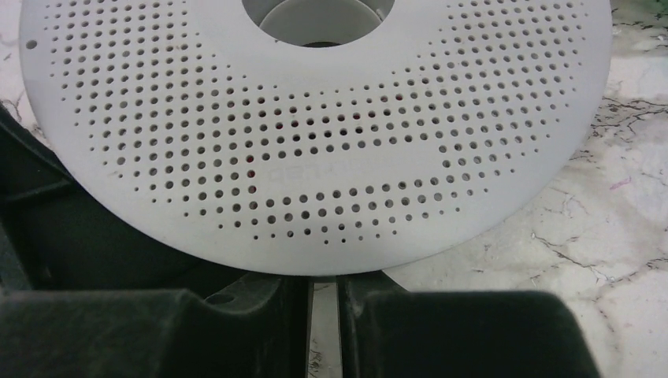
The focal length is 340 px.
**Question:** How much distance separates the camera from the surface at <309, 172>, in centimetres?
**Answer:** about 9.7cm

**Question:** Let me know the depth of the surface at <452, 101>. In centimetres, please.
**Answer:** about 10.3cm

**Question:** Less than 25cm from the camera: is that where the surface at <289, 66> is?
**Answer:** yep

